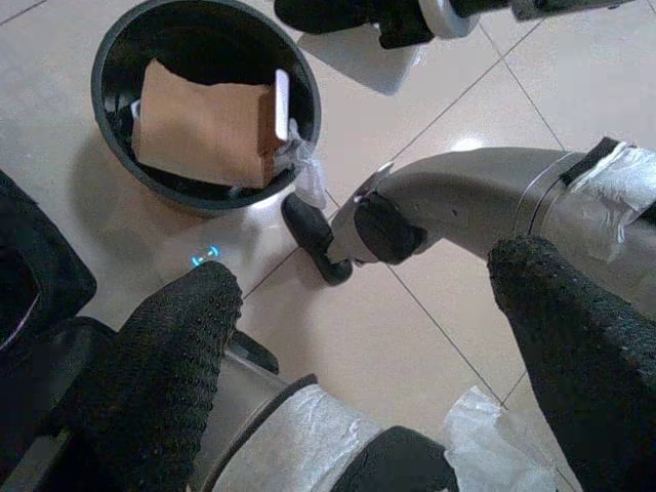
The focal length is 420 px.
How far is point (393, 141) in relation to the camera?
784mm

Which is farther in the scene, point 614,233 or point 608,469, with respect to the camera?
point 614,233

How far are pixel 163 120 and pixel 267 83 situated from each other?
5.81 inches

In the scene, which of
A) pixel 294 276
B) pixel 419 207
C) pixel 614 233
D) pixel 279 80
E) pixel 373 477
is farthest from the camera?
pixel 294 276

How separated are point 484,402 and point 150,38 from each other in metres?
0.513

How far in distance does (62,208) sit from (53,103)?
0.521 feet

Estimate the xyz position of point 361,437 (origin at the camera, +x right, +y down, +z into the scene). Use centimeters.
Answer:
(1.2, 7.6, 16.7)

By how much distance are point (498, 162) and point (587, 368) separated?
0.745 feet

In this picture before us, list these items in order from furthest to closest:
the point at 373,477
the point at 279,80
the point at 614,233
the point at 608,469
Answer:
the point at 279,80 → the point at 614,233 → the point at 373,477 → the point at 608,469

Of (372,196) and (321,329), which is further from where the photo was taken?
(321,329)

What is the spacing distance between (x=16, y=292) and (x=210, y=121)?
11.03 inches

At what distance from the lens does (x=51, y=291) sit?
17.19 inches

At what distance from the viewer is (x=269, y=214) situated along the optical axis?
705 millimetres

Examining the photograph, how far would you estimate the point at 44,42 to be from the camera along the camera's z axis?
0.611 metres

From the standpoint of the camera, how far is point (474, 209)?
28.6 cm

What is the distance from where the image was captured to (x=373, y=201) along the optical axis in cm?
40.1

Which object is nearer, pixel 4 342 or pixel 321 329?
pixel 4 342

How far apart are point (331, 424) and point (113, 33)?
1.492ft

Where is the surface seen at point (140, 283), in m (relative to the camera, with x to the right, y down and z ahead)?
(-0.293, 0.054, 0.637)

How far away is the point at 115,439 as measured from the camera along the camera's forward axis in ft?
0.190

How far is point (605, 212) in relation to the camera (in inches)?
8.28

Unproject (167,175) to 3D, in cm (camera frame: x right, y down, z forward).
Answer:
(-20.4, -9.0, 51.6)

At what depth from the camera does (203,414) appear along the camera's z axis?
82 mm
